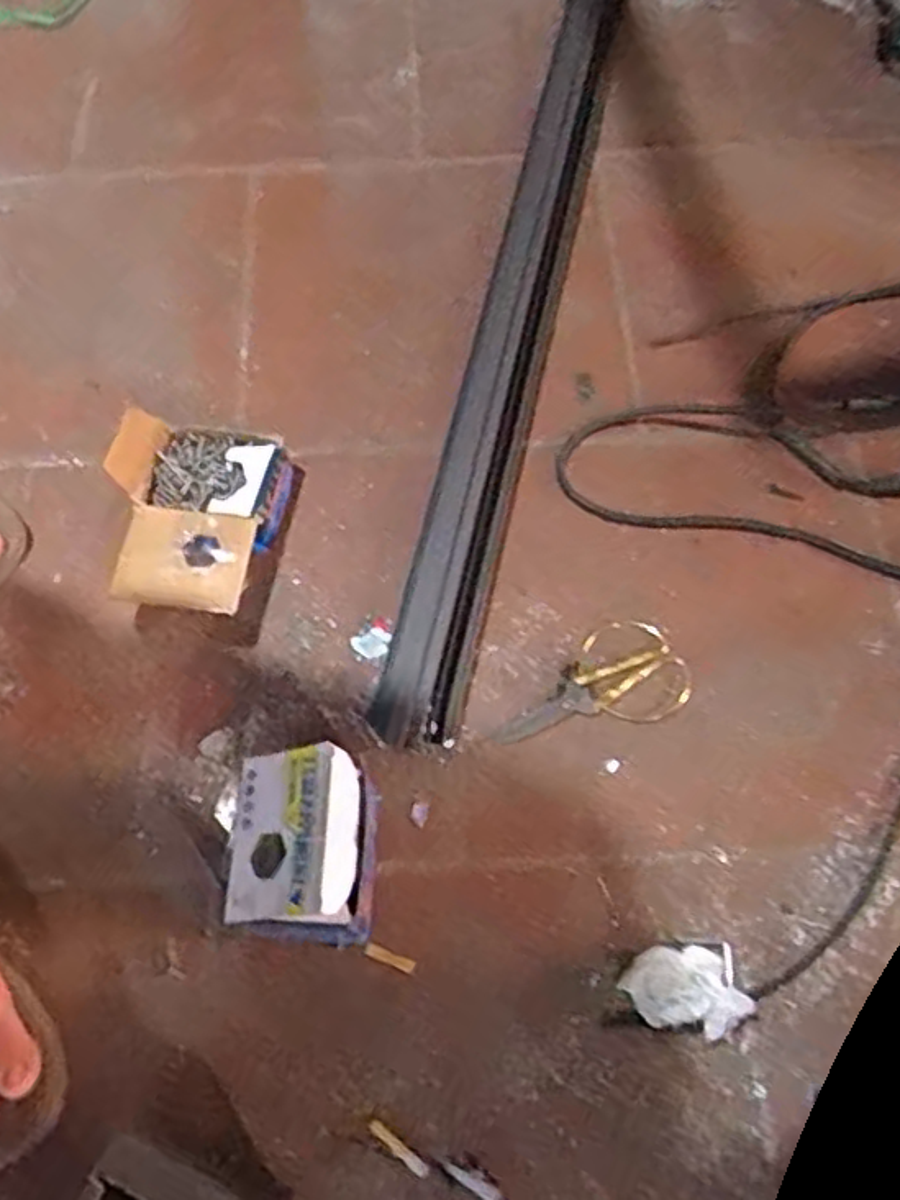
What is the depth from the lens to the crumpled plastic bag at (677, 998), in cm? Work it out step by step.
Opposite edges: (620, 993), (747, 993)
True span across the line of sight: about 9.5 cm
Apparent span = 747 - 620 = 127 px
Focal length: about 950 px
Distance = focal length * true span / apparent span = 950 * 9.5 / 127 = 71.1 cm
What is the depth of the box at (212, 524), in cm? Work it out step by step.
Opposite edges: (200, 428), (200, 612)
True span across the line of sight: about 16.6 cm
Apparent span = 612 - 428 = 184 px
Distance = focal length * true span / apparent span = 950 * 16.6 / 184 = 85.7 cm
